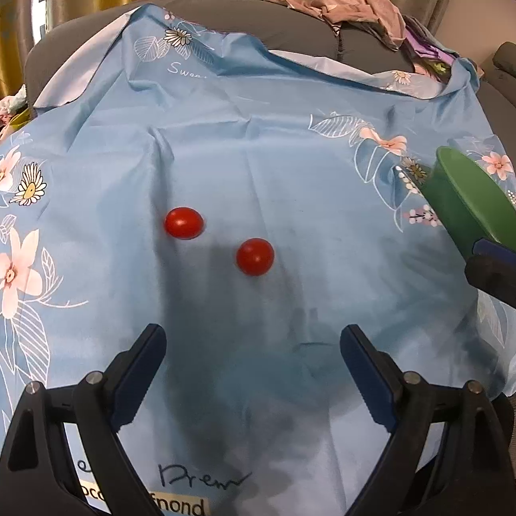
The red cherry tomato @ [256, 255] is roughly 2.7 centimeters across.
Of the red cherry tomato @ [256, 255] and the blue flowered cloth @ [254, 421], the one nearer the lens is the blue flowered cloth.
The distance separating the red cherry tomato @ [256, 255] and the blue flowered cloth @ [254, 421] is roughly 11.0 centimeters.
